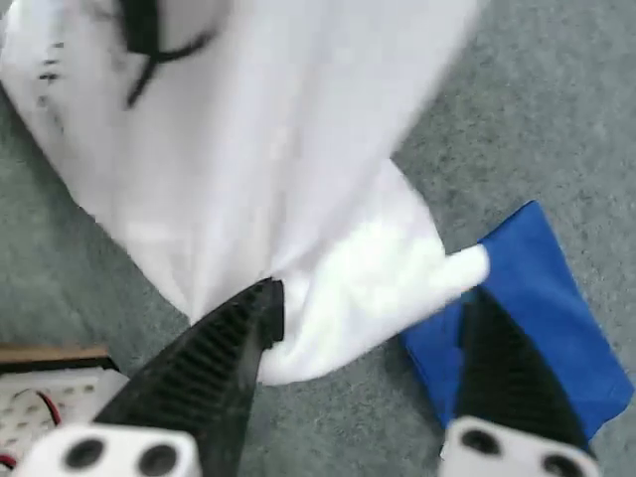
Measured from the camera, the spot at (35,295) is 23.9 cm away.
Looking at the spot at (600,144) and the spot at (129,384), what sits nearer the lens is the spot at (129,384).
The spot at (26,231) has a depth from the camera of 23.7 cm.
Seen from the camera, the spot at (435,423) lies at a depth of 32.7 cm.
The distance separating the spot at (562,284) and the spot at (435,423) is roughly 14.0 cm.
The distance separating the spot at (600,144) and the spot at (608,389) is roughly 19.4 cm.
